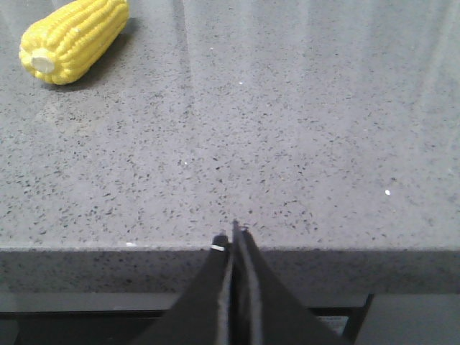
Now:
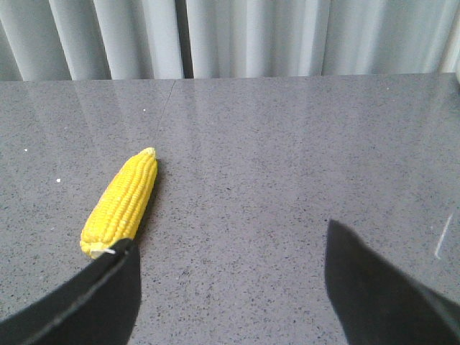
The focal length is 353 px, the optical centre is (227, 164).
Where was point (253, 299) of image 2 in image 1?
[244, 113]
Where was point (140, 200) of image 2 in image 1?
[102, 23]
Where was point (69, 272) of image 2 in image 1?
[8, 97]
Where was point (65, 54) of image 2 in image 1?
out of view
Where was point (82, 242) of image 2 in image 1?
[22, 51]
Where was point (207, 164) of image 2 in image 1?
[191, 20]
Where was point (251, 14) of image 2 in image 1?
out of view
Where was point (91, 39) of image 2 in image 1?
out of view
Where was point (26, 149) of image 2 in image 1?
out of view
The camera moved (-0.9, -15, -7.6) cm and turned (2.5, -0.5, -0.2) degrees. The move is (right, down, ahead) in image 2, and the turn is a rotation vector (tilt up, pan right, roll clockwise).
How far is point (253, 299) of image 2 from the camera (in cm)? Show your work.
In image 1: (244, 113)
Lens distortion: small
Without the rotation = (244, 113) rotated by (-2.5, 0.5, 0.2) degrees = (247, 129)
Parallax in y = 129 - 299 = -170 px
Pixels from centre = 129 - 164 = -35 px
Depth = (focal length * move down - pixels from centre * move ahead) / parallax = (353 * (-15) - (-35) * (-7.6)) / (-170) = (-5295 - 266) / (-170) = -5561 / (-170) = 32.7 cm
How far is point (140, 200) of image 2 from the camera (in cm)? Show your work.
In image 1: (102, 23)
Lens distortion: small
Without the rotation = (102, 23) rotated by (-2.5, 0.5, 0.2) degrees = (108, 41)
Parallax in y = 41 - 200 = -159 px
Pixels from centre = 41 - 164 = -123 px
Depth = (focal length * move down - pixels from centre * move ahead) / parallax = (353 * (-15) - (-123) * (-7.6)) / (-159) = (-5295 - 934.8) / (-159) = -6229.8 / (-159) = 39.2 cm
